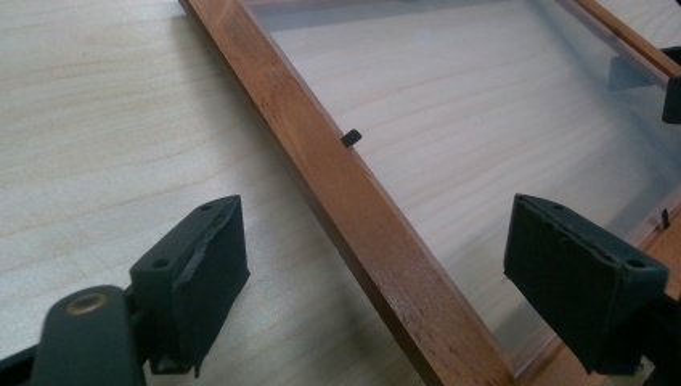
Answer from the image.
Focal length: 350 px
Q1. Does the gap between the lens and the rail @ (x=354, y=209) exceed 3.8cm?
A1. yes

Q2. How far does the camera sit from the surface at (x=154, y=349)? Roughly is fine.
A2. Close to 6cm.

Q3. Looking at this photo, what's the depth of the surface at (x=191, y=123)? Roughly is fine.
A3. About 13cm from the camera.

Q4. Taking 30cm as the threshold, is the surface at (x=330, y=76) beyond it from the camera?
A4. no

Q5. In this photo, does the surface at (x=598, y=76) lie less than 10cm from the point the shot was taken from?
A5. no

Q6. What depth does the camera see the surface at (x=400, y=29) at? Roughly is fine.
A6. Approximately 19cm.

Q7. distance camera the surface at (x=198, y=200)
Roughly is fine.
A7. I'd say 12cm.

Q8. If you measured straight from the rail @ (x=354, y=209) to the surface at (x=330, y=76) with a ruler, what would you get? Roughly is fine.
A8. The distance is about 9cm.

